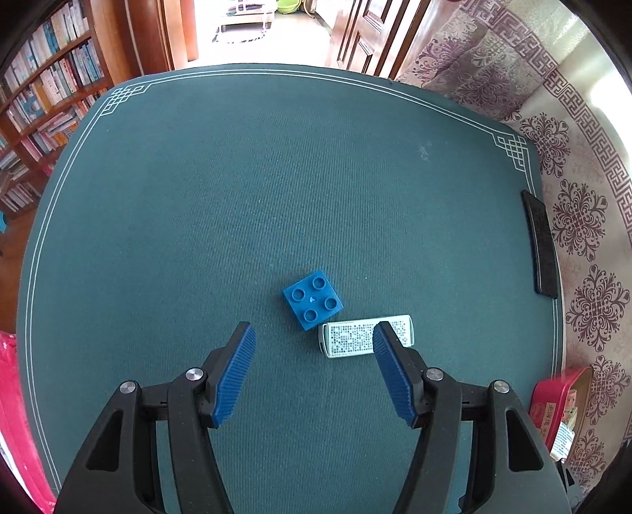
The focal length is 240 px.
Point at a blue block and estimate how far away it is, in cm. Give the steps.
Position in the image: (312, 299)
Opposite edges: (301, 280), (324, 320)
Size in pixels = √((324 - 301)² + (320 - 280)²) = 46 px
Actual size ≈ 3.1 cm
Distance from the camera = focal length × actual size / size in pixels = 240 × 3.1 / 46 = 16.2 cm
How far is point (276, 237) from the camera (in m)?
0.187
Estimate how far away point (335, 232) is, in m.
0.196
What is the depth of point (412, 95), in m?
0.271
